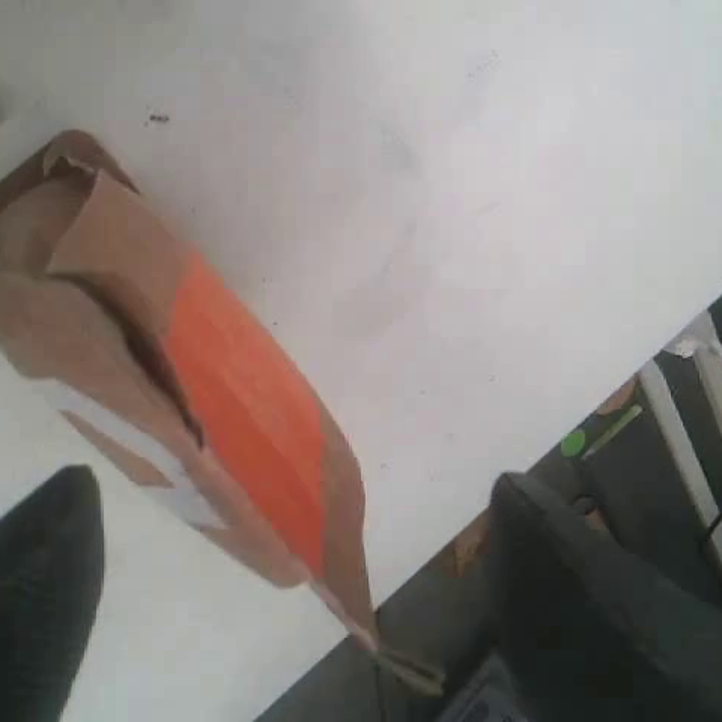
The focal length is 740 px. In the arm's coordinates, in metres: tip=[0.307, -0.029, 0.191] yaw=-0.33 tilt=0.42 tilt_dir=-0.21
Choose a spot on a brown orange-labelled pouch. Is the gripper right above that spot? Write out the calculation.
Brown orange-labelled pouch: pixel (206, 391)
Going straight down, the gripper lands at: (237, 457)
Error right in the picture ≈ -0.004 m
Error up in the picture ≈ 0.010 m
Picture right, in the arm's axes = (cos(yaw), sin(yaw)) = (cos(-0.33), sin(-0.33)) = (0.946, -0.324)
Picture up, in the arm's axes = (-sin(yaw), cos(yaw)) = (0.324, 0.946)
Move = error right × picture right + error up × picture up = -0.004 × (0.946, -0.324) + 0.010 × (0.324, 0.946) = (-0.001, 0.011) m
New position = tip + move = (0.307, -0.029) + (-0.001, 0.011) = (0.306, -0.018) m
Distance to move = √((-0.001)² + 0.011²) = 0.011 m
Lined up (within 0.02 m)? 0.011 < 0.02, so yes
